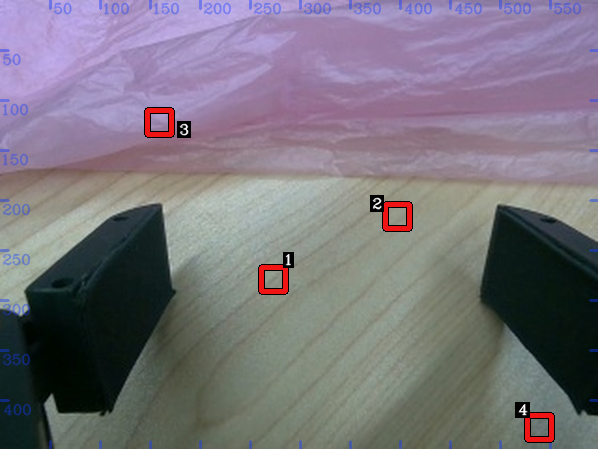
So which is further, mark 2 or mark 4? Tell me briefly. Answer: Mark 2.
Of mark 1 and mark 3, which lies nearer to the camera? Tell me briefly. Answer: The nearer one is mark 1.
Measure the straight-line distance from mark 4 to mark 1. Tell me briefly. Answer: My estimate is 6.8 cm.
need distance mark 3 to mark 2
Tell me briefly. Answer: They're about 7.7 cm apart.
